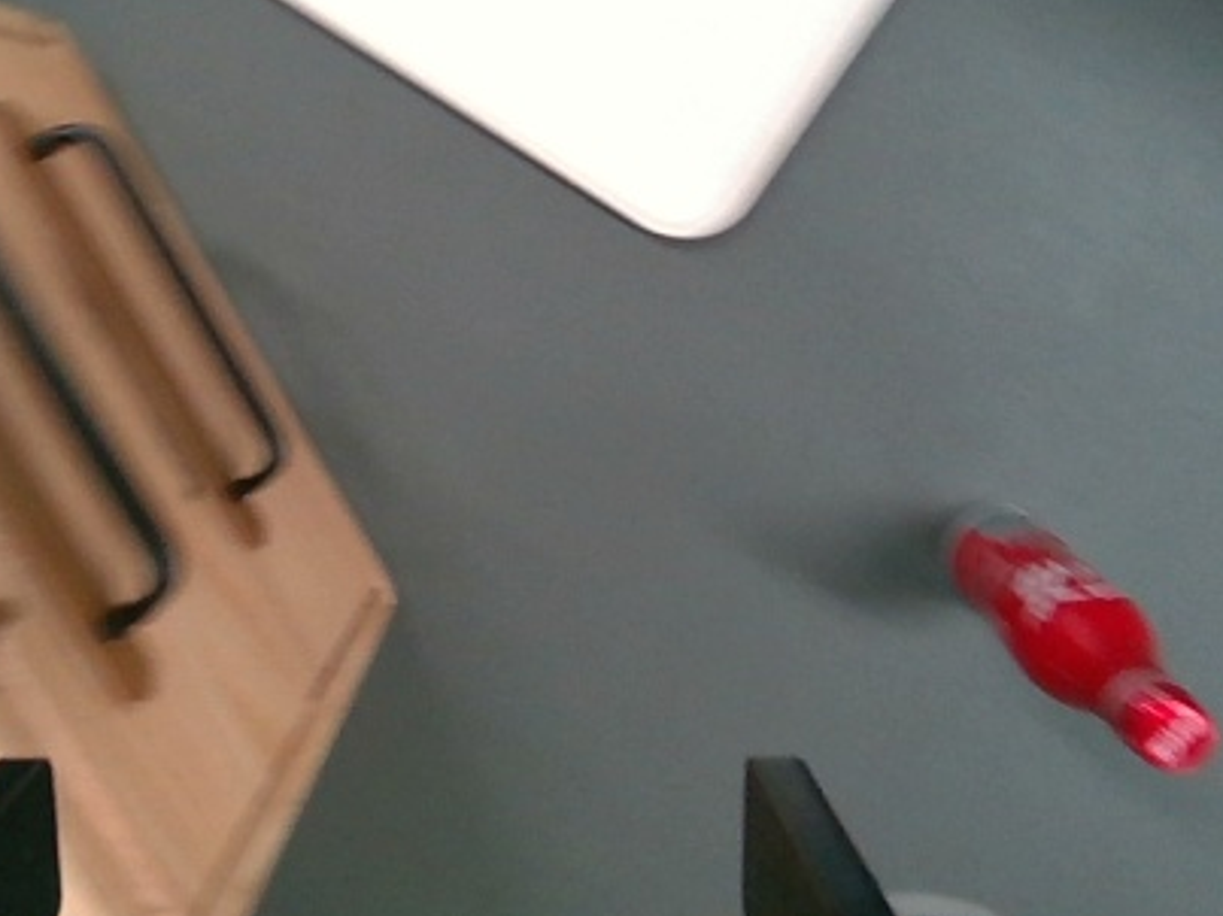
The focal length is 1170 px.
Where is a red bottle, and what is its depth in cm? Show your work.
Position in the image: (1075, 635)
Edges: (1038, 683), (1124, 597)
Apparent span = sqrt((1124 - 1038)^2 + (683 - 597)^2) = 122 px
True span ≈ 5.2 cm
Distance from the camera = focal length * true span / apparent span = 1170 * 5.2 / 122 = 49.9 cm
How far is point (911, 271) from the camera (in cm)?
57.0
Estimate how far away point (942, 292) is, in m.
0.570
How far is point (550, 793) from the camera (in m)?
0.642
